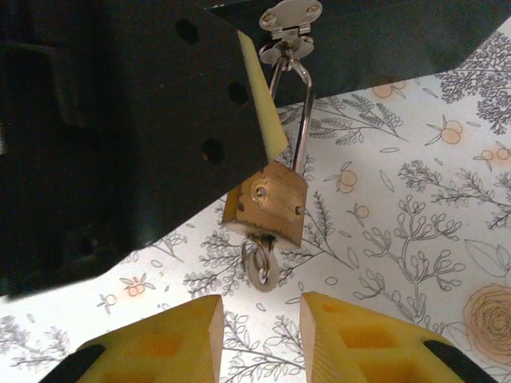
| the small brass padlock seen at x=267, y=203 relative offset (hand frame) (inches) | right by 0.1; up by 1.0; forward by 0.8 |
